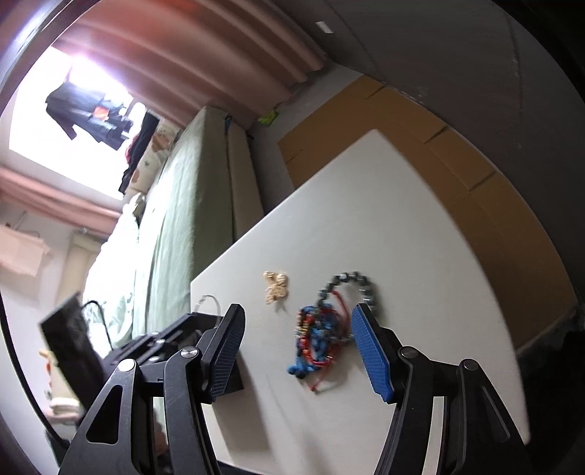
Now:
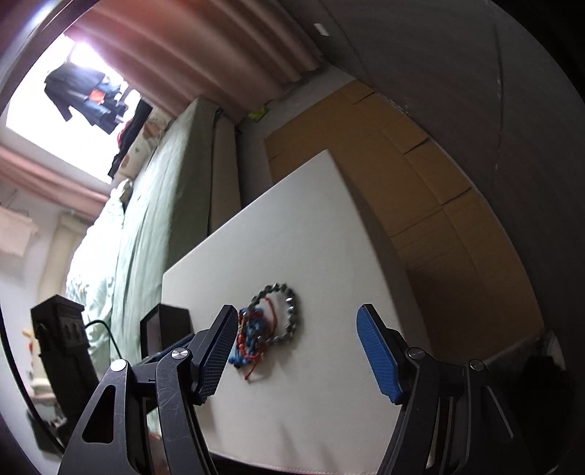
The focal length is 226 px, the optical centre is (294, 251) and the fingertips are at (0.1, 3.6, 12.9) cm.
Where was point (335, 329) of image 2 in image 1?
[423, 316]
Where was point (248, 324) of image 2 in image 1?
[318, 324]
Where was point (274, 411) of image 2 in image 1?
[350, 423]
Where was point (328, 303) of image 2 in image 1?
[411, 287]
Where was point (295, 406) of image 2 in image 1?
[379, 412]
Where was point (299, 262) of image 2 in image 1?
[367, 247]
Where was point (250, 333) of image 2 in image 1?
[320, 334]
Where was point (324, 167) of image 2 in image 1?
[376, 147]
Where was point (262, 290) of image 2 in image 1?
[330, 282]
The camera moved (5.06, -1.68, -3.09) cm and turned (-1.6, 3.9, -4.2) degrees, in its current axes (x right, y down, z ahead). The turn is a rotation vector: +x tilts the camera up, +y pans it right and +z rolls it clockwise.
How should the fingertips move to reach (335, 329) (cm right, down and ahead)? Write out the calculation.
Match in image 1: (423, 316)
Lens distortion: too large to triangulate
Depth by eye ≈ 19.1 cm
Right of the camera ≈ 3.6 cm
Down from the camera ≈ 7.0 cm
Offset = (right, down, depth) − fingertips = (3.6, 7.0, 19.1) − (0.1, 3.6, 12.9) = (3.5, 3.4, 6.2) cm
Between the fingers? no
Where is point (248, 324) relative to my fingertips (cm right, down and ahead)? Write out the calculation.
Match in image 1: (318, 324)
Lens distortion: small
With the camera's turn undone = (318, 324) rotated by (1.6, -3.9, 4.2) degrees = (297, 318)
Shift in x = 297 − 248 = 49 px
Pixels from centre = 297 − 294 = 3 px
Depth = (focal length × move right − pixels from centre × move ahead) / shift = (226 × 5.06 − 3 × (-3.09)) / 49 = (1143.56 − (-9.27)) / 49 = 1152.83 / 49 = 23.5 cm
Right of the camera ≈ -5.0 cm
Down from the camera ≈ 7.9 cm
Offset = (right, down, depth) − fingertips = (-5.0, 7.9, 23.5) − (0.1, 3.6, 12.9) = (-5.1, 4.3, 10.6) cm
Between the fingers? no
